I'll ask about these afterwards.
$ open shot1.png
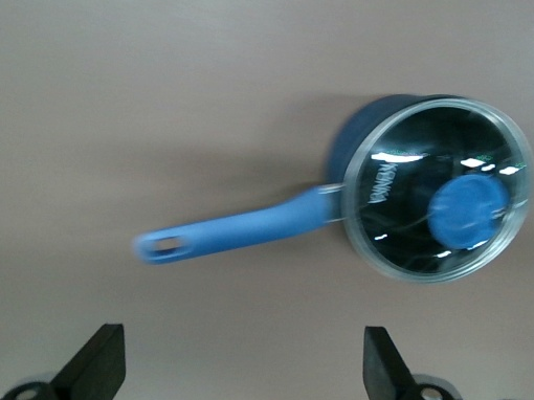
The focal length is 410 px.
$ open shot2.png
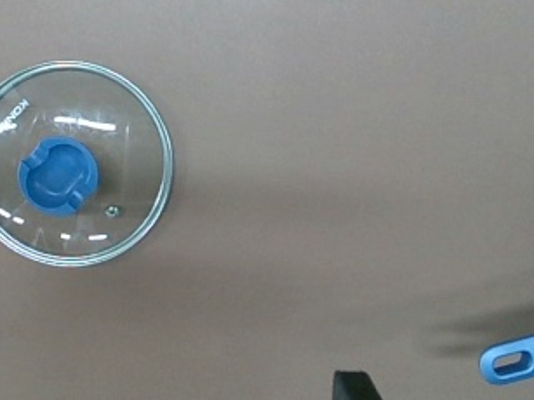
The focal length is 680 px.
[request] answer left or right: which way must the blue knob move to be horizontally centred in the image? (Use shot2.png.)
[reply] right
